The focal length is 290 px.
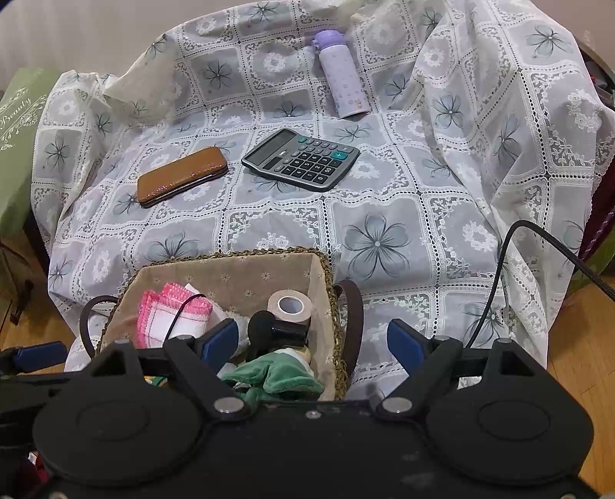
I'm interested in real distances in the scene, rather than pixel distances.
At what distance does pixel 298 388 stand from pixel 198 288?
7.05 inches

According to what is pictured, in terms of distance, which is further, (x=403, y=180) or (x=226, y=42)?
(x=226, y=42)

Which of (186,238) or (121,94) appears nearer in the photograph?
(186,238)

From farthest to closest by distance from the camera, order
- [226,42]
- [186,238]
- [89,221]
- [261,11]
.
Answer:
[226,42] > [261,11] > [89,221] > [186,238]

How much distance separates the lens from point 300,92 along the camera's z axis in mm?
524

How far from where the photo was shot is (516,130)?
22.6 centimetres

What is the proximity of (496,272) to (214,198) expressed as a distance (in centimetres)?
36.3

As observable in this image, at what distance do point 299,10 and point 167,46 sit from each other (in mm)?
286

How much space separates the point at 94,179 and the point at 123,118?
189 millimetres

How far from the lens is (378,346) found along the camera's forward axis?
264 millimetres

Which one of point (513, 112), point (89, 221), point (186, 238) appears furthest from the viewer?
point (89, 221)

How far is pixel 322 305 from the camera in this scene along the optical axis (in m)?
0.258

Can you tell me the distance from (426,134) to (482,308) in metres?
0.325

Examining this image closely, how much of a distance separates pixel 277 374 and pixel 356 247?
15.7cm

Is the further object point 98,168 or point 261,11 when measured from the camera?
point 98,168

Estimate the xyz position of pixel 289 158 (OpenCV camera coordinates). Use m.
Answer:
(-0.038, -0.138, 0.402)

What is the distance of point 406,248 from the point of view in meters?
0.296

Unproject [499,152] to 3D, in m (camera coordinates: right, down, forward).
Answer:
(0.214, -0.118, 0.271)

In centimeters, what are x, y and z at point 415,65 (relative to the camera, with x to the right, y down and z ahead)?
(18.3, -34.7, 42.3)

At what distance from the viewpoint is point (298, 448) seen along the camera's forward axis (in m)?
0.044

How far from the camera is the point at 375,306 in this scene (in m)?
0.290

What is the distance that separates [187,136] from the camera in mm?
523

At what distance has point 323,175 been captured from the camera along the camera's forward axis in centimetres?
36.9
